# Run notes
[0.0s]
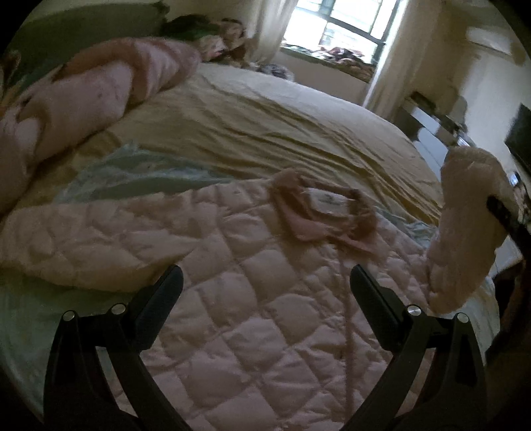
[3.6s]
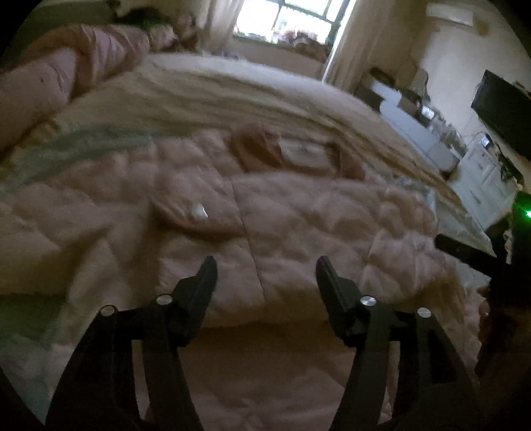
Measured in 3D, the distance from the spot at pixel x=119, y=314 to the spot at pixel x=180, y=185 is 160 mm.
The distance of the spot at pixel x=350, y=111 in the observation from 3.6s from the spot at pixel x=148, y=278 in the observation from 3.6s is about 962 mm.
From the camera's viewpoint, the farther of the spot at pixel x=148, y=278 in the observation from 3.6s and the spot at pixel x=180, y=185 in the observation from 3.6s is the spot at pixel x=180, y=185 in the observation from 3.6s.
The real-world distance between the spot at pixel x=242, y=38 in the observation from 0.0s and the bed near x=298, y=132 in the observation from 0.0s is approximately 1787 mm.
